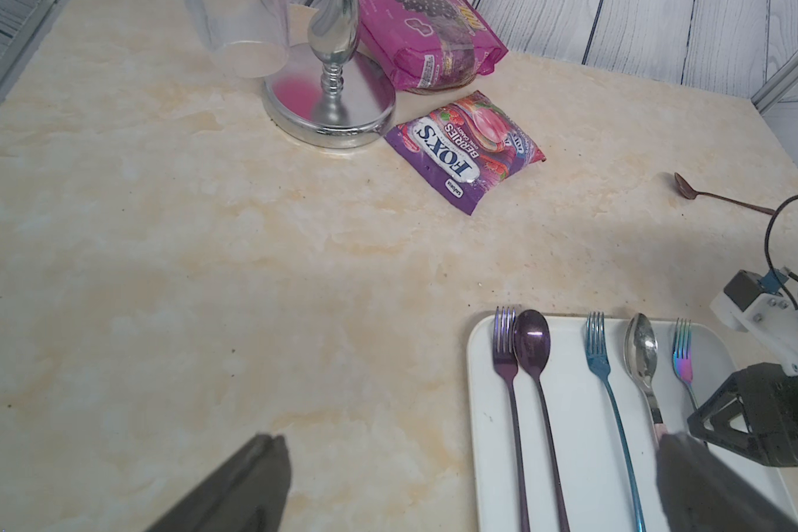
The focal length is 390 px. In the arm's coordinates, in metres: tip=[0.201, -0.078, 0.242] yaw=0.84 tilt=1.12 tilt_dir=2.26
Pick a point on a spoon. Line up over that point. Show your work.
Spoon: at (534, 336)
Where the gripper would land: (354, 487)
Offset right in the picture ≈ 0.139 m
Offset up in the picture ≈ 0.106 m
Picture right, in the arm's axes = (cos(yaw), sin(yaw)) = (cos(0.84), sin(0.84)) = (0.667, 0.745)
Picture up, in the arm's axes = (-sin(yaw), cos(yaw)) = (-0.745, 0.667)
Move = offset right × picture right + offset up × picture up = 0.139 × (0.667, 0.745) + 0.106 × (-0.745, 0.667) = (0.014, 0.174) m
Goal = tip + move = (0.201, -0.078) + (0.014, 0.174) = (0.215, 0.096) m
Length of the move = √(0.014² + 0.174²) = 0.175 m
Lined up before the move (within 0.02 m)? 0.175 ≥ 0.02, so no
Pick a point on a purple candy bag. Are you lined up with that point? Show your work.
Purple candy bag: at (429, 38)
Where the gripper would land: (354, 487)
Offset right in the picture ≈ 0.016 m
Offset up in the picture ≈ 0.399 m
Picture right, in the arm's axes = (cos(yaw), sin(yaw)) = (cos(0.84), sin(0.84)) = (0.667, 0.745)
Picture up, in the arm's axes = (-sin(yaw), cos(yaw)) = (-0.745, 0.667)
Move = offset right × picture right + offset up × picture up = 0.016 × (0.667, 0.745) + 0.399 × (-0.745, 0.667) = (-0.287, 0.278) m
Goal = tip + move = (0.201, -0.078) + (-0.287, 0.278) = (-0.086, 0.200) m
Length of the move = √((-0.287)² + 0.278²) = 0.400 m
Lined up (within 0.02 m)? 0.400 ≥ 0.02, so no
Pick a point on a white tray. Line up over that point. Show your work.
White tray: at (588, 448)
Where the gripper would land: (354, 487)
Offset right in the picture ≈ 0.191 m
Offset up in the picture ≈ 0.029 m
Picture right, in the arm's axes = (cos(yaw), sin(yaw)) = (cos(0.84), sin(0.84)) = (0.667, 0.745)
Picture up, in the arm's axes = (-sin(yaw), cos(yaw)) = (-0.745, 0.667)
Move = offset right × picture right + offset up × picture up = 0.191 × (0.667, 0.745) + 0.029 × (-0.745, 0.667) = (0.106, 0.162) m
Goal = tip + move = (0.201, -0.078) + (0.106, 0.162) = (0.307, 0.084) m
Length of the move = √(0.106² + 0.162²) = 0.194 m
Lined up before the move (within 0.02 m)? 0.194 ≥ 0.02, so no
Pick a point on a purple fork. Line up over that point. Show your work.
Purple fork: at (506, 313)
Where the gripper would land: (354, 487)
Offset right in the picture ≈ 0.118 m
Offset up in the picture ≈ 0.126 m
Picture right, in the arm's axes = (cos(yaw), sin(yaw)) = (cos(0.84), sin(0.84)) = (0.667, 0.745)
Picture up, in the arm's axes = (-sin(yaw), cos(yaw)) = (-0.745, 0.667)
Move = offset right × picture right + offset up × picture up = 0.118 × (0.667, 0.745) + 0.126 × (-0.745, 0.667) = (-0.015, 0.172) m
Goal = tip + move = (0.201, -0.078) + (-0.015, 0.172) = (0.186, 0.094) m
Length of the move = √((-0.015)² + 0.172²) = 0.173 m
Lined up before the move (within 0.02 m)? 0.173 ≥ 0.02, so no
